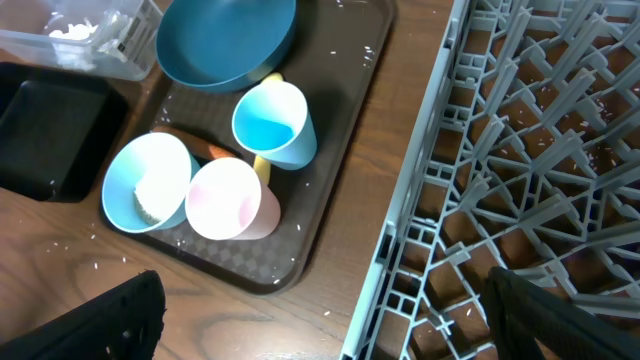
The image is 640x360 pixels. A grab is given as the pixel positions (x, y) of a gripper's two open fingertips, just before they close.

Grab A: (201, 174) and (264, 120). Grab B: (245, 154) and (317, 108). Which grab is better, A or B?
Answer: B

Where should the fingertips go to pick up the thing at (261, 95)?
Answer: [[248, 159], [315, 105]]

